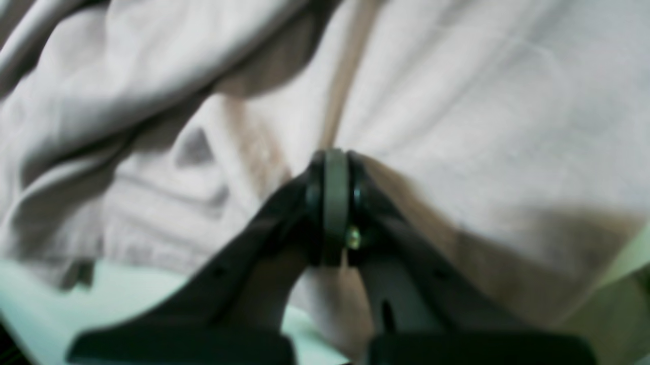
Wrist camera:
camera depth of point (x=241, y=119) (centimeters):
12.8
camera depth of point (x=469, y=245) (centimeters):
11.4
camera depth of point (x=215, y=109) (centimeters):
12.6
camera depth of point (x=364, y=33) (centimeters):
11.1
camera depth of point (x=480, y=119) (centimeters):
10.7
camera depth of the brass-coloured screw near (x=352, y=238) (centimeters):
10.0
